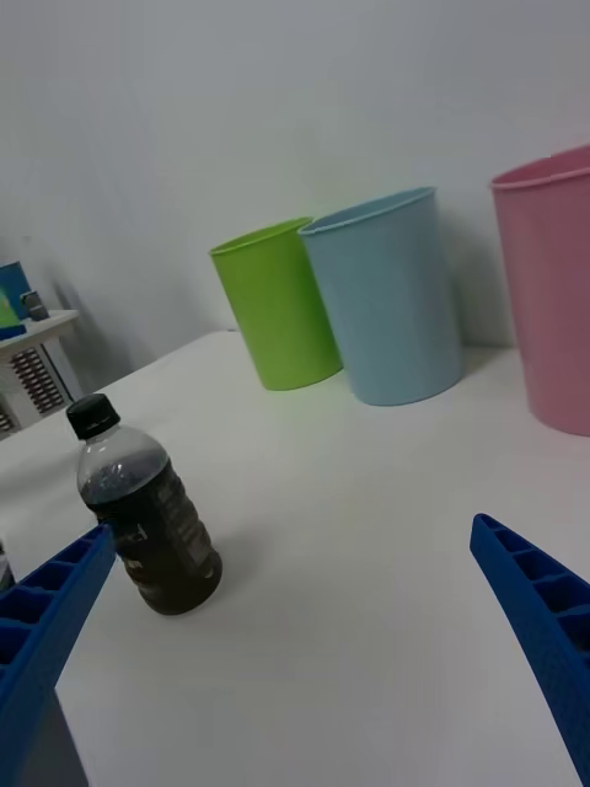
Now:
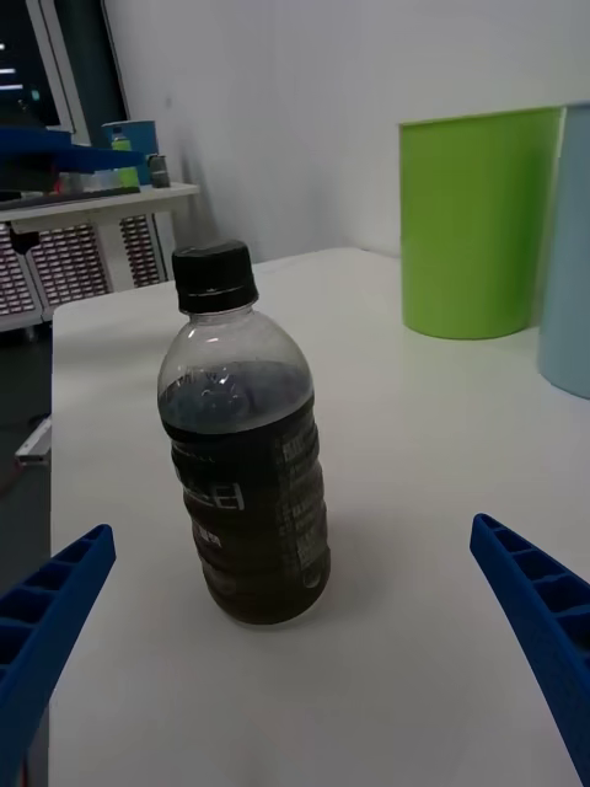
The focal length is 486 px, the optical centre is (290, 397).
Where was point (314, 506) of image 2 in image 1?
[192, 524]
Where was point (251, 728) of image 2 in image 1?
[187, 664]
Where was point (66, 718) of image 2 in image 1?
[75, 706]
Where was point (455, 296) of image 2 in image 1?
[287, 359]
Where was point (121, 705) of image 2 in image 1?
[107, 686]
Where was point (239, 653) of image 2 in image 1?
[174, 632]
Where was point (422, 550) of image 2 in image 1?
[278, 536]
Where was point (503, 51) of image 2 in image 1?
[271, 181]
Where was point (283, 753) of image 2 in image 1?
[207, 667]
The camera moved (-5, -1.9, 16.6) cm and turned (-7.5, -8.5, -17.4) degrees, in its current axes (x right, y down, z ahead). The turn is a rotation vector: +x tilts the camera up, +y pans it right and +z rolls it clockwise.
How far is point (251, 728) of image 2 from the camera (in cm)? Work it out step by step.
In image 1: (187, 664)
Lens distortion: too large to triangulate
Depth by eye ≈ 20.0 cm
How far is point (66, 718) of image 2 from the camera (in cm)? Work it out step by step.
In image 1: (75, 706)
Lens distortion: too large to triangulate
Depth by eye ≈ 21.1 cm
